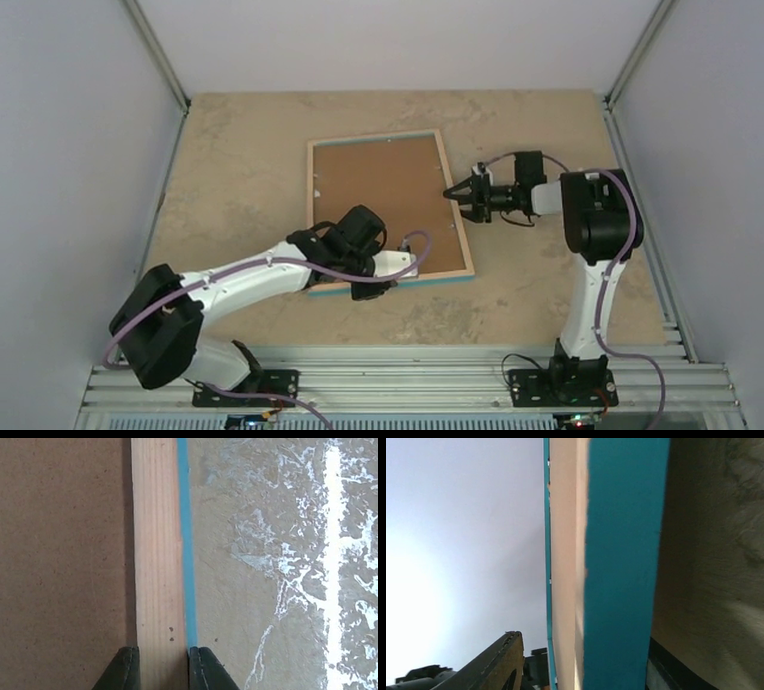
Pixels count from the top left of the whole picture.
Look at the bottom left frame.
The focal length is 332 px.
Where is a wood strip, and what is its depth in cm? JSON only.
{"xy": [156, 516], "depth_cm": 10.6}
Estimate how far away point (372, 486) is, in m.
0.171
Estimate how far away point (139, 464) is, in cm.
11.0
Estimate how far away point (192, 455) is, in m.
0.184
